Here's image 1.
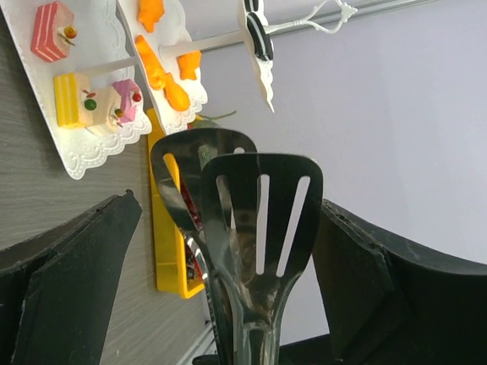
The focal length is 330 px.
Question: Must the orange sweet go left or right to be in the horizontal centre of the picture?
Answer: Right

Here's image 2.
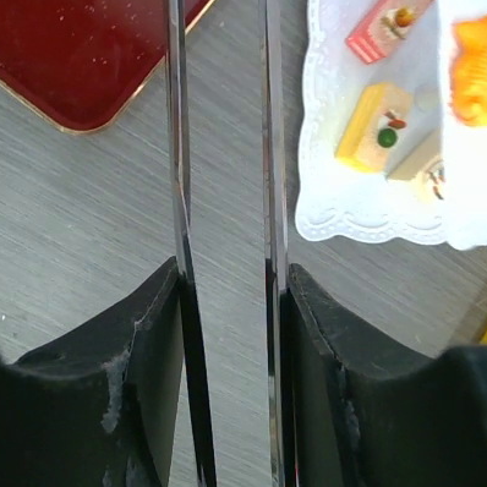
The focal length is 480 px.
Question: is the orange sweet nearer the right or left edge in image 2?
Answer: Right

